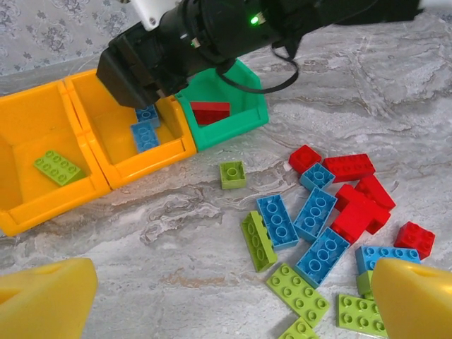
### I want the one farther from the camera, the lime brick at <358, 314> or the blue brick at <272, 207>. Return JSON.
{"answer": "blue brick"}

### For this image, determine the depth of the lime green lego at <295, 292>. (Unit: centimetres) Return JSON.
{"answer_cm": 29.5}

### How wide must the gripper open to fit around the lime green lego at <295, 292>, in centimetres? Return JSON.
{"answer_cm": 3.1}

